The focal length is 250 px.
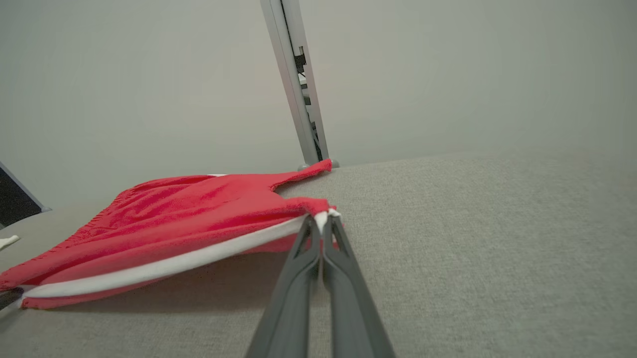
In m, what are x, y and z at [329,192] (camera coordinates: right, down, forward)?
(0.015, 0.017, 0.288)

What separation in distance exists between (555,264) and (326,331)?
16.4 centimetres

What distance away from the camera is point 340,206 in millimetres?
260

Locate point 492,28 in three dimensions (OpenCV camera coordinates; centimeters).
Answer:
(31.1, -26.6, 42.2)

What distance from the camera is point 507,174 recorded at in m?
0.260

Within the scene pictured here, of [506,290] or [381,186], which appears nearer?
[506,290]

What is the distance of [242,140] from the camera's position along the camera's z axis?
60.3 centimetres

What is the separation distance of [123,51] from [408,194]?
63.5 centimetres

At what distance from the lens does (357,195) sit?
0.273 meters

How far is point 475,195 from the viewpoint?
0.241 meters

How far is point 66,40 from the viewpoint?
502mm

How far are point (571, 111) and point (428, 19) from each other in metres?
0.359

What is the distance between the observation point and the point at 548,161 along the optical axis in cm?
26.9

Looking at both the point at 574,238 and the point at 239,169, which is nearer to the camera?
the point at 574,238

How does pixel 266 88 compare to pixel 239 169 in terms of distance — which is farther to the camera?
pixel 239 169

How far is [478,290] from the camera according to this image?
159 millimetres

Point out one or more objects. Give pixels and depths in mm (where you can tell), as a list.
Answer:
- garment (199, 214)
- grey metal post (298, 89): 533 mm

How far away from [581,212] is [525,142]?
1.378 feet
